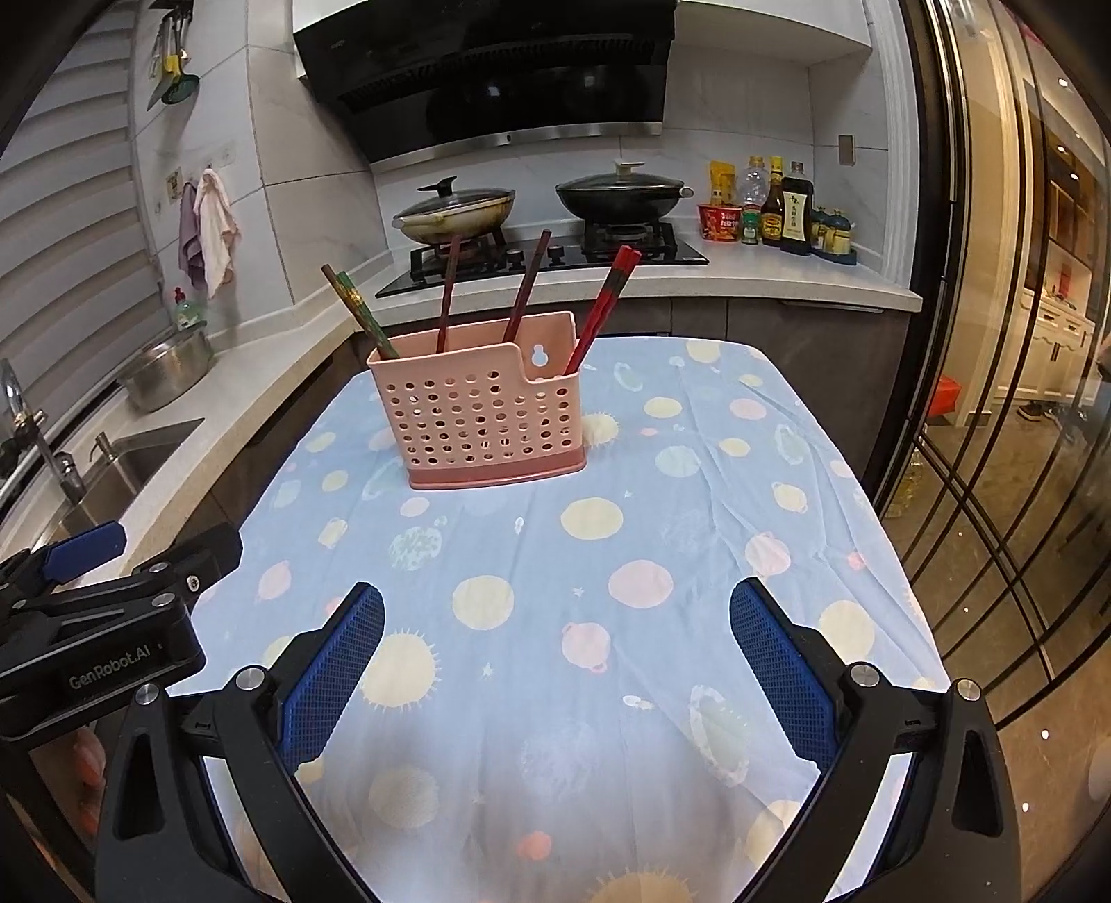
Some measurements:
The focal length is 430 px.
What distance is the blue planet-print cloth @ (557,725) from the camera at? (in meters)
0.237
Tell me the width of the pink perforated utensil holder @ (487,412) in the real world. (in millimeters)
177
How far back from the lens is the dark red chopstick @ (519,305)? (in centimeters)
37.2
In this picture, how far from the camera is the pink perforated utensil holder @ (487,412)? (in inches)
14.7
